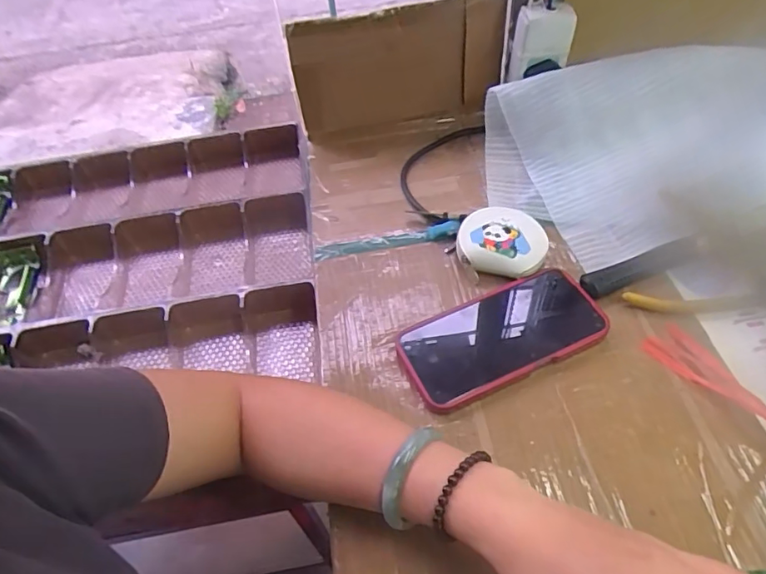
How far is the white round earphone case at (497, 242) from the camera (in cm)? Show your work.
Edge pixels: (456, 242), (549, 242)
Actual size ≈ 8.7 cm
Size in pixels = 549 − 456 = 93 px
Focal length ≈ 520 px
Distance = focal length × actual size ÷ size in pixels = 520 × 8.7 ÷ 93 = 48.6 cm
